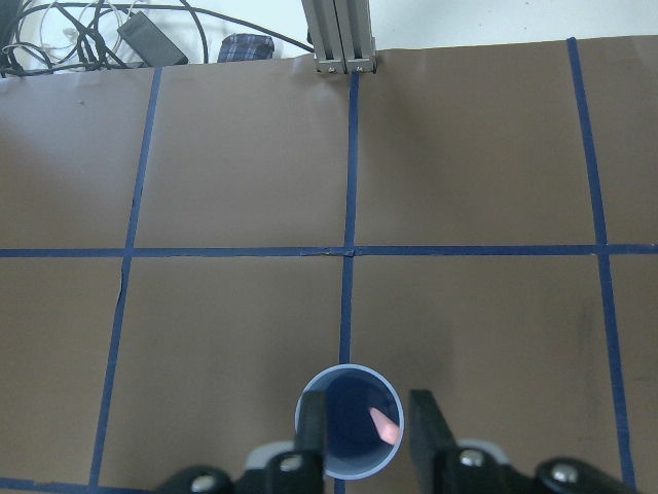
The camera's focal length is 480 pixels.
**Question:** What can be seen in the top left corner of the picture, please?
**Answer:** There is a tangle of cables there, next to a small dark grey box.

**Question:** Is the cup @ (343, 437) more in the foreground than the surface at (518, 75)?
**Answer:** Yes

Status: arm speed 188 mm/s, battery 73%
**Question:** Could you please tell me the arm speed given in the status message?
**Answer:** 188 mm/s

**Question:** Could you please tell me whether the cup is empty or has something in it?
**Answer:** The cup has something pink inside it.

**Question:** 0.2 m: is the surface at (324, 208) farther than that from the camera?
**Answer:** Yes

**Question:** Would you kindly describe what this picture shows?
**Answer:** A robot gripper is over a brown surface marked with a grid of blue tape, with a round blue cup holding a pink object between its fingers, and cables and a metal post at the far edge.

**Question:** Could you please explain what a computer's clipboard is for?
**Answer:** It temporarily holds copied or cut content so that it can be pasted elsewhere.

